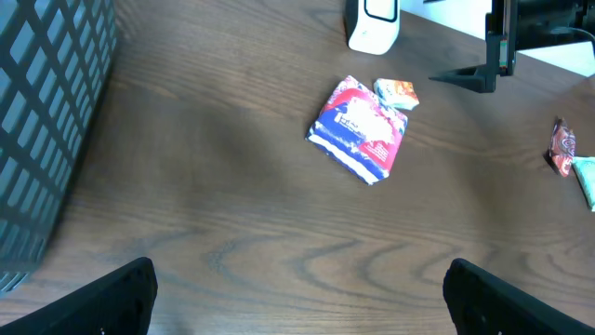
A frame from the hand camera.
Question: If x-coordinates increased from the right edge toward the left edge, would the teal packet at (579, 161) have a lower x-coordinate than the purple-and-red packet at (358, 127)?
Answer: yes

Question: If this photo were mirrored by mistake, on which side of the teal packet at (579, 161) would the purple-and-red packet at (358, 127) appear, right or left?
Answer: right

Question: Suppose you skip the purple-and-red packet at (358, 127) except when it is farther from the camera than the teal packet at (579, 161). Do you skip the purple-and-red packet at (358, 127)?
Answer: yes

